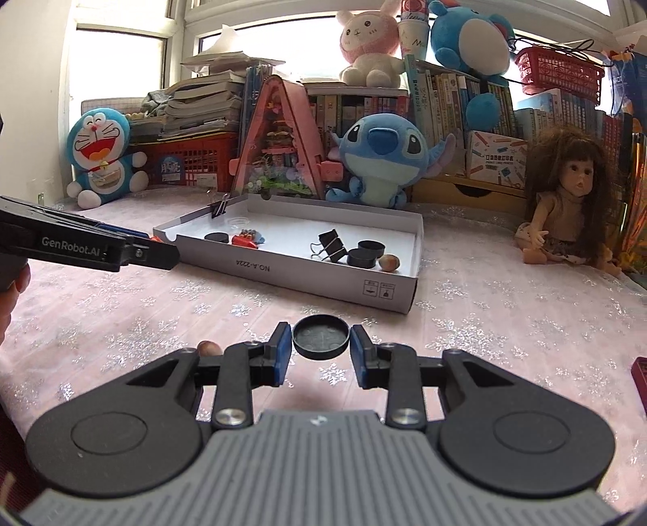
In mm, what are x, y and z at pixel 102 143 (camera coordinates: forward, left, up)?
(532, 508, 267)

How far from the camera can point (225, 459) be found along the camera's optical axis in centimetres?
4.3

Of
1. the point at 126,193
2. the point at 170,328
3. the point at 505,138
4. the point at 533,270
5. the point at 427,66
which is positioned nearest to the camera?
the point at 170,328

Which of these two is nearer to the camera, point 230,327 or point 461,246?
point 230,327

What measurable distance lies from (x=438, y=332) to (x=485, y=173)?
40.8 cm

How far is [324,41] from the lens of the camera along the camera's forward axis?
0.67 metres

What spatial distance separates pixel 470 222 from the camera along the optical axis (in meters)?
0.49

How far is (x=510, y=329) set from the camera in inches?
9.08

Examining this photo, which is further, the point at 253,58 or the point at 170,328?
the point at 253,58

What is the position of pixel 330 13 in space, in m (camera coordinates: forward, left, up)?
(0.621, -0.029, 0.664)

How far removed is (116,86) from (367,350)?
97.0 cm

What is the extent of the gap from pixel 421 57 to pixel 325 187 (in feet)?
1.22

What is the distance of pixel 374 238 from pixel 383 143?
0.483 ft

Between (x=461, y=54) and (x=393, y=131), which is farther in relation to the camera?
(x=461, y=54)

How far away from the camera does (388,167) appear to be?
0.44 meters

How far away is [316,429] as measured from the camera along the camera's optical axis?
0.05 metres

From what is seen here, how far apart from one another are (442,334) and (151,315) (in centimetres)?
24.9

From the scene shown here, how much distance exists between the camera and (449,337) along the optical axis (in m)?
0.23

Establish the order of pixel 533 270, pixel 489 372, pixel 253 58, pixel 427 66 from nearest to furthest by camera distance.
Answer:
pixel 489 372
pixel 533 270
pixel 427 66
pixel 253 58

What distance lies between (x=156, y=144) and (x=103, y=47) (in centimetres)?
39.4

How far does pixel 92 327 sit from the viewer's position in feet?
0.66

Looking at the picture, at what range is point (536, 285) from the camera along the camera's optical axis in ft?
0.99

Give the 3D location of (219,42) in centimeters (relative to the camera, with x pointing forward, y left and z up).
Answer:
(56.0, 24.0, 51.5)
